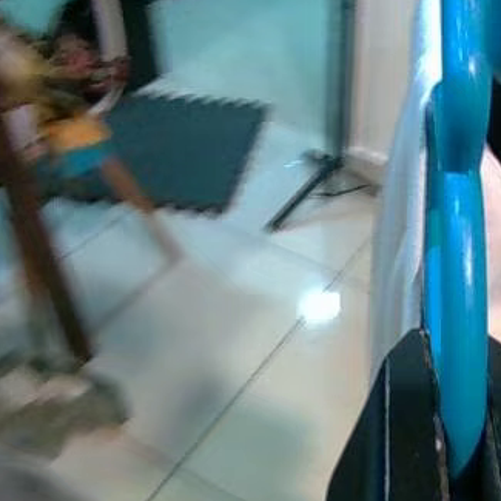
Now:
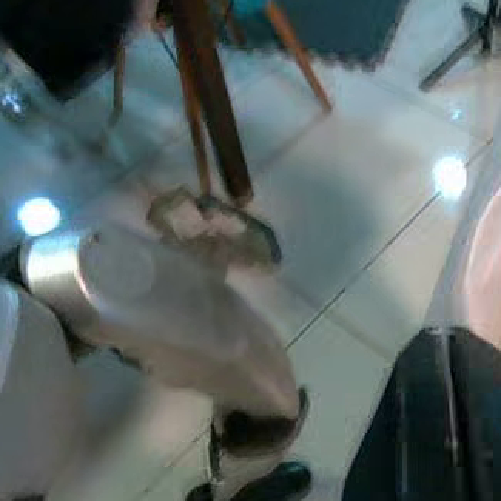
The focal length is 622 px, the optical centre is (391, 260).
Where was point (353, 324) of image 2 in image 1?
[210, 482]
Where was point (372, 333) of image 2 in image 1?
[231, 489]
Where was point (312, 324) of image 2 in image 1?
[164, 489]
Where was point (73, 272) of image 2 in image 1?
out of view
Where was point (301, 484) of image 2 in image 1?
out of view
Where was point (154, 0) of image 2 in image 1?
out of view
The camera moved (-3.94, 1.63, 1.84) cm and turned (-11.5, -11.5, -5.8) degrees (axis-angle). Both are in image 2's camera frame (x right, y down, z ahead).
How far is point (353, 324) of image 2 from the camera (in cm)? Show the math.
In image 1: (210, 482)
Lens distortion: small
Without the rotation = (210, 482) rotated by (11.5, 11.5, 5.8) degrees = (331, 332)
Shift in x = 331 - 353 = -22 px
Pixels from centre = 331 - 391 = -60 px
Depth = (focal length · move right - pixels from centre · move ahead) / shift = (622 · (-3.94) - (-60) · 1.84) / (-22) = (-2450.68 - (-110.4)) / (-22) = -2340.28 / (-22) = 106.4 cm
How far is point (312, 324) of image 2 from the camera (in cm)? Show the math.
In image 1: (164, 489)
Lens distortion: small
Without the rotation = (164, 489) rotated by (11.5, 11.5, 5.8) degrees = (291, 332)
Shift in x = 291 - 312 = -21 px
Pixels from centre = 291 - 391 = -100 px
Depth = (focal length · move right - pixels from centre · move ahead) / shift = (622 · (-3.94) - (-100) · 1.84) / (-21) = (-2450.68 - (-184)) / (-21) = -2266.68 / (-21) = 107.9 cm
